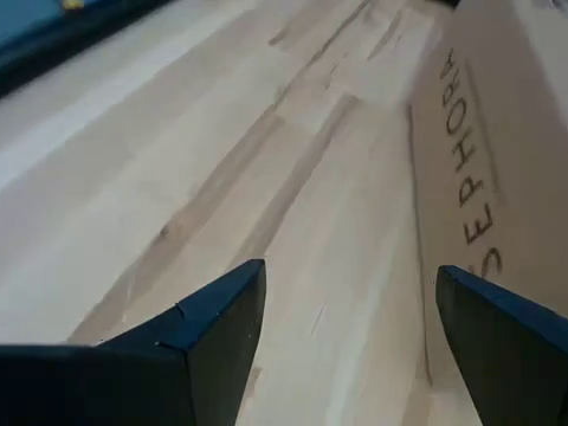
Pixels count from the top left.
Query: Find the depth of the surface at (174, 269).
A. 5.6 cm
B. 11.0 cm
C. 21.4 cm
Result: C
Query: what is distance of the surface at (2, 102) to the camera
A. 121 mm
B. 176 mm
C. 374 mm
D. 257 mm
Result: D
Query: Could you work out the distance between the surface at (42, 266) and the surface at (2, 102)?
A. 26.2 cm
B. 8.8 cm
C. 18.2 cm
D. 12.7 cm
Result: D
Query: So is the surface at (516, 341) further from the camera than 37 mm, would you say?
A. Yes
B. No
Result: A
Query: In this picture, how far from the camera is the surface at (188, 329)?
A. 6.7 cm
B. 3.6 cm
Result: A
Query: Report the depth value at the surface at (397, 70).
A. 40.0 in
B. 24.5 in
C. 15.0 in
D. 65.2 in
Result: C
